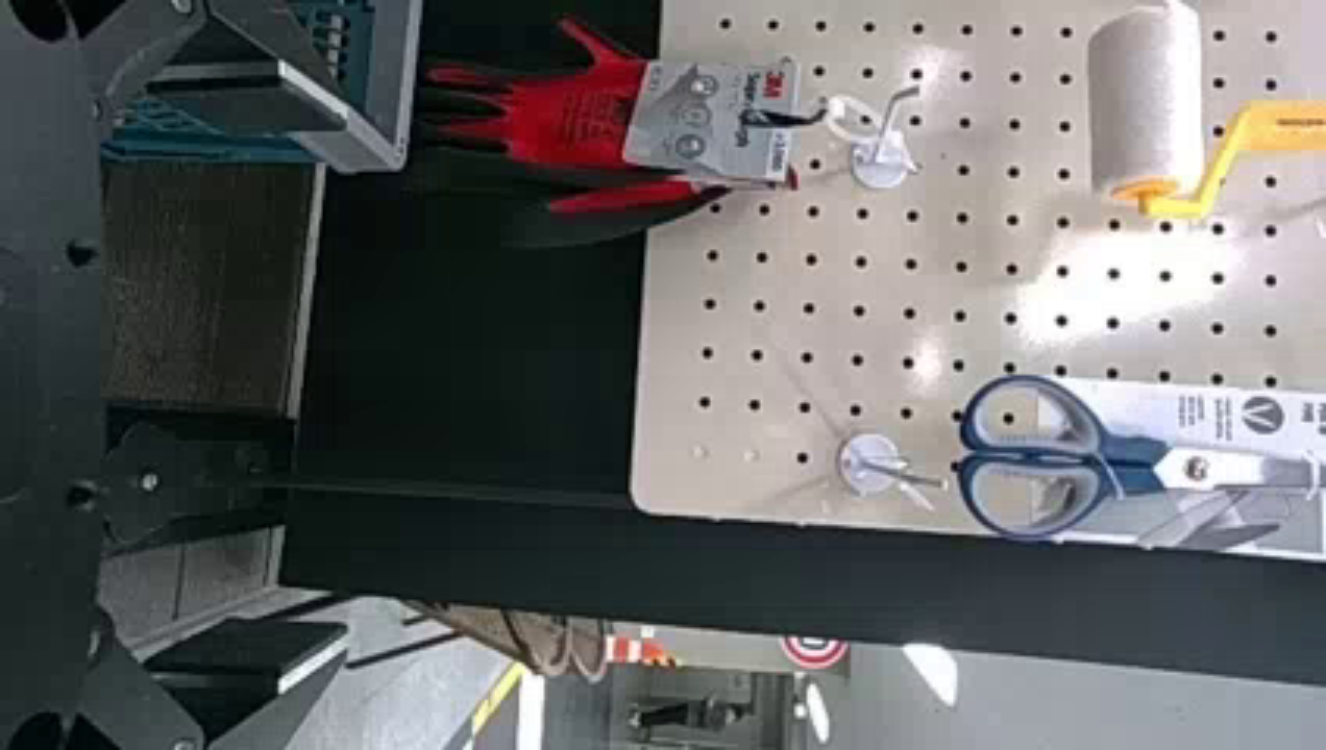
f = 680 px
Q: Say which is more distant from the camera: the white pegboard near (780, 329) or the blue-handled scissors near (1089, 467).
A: The white pegboard is the more distant one.
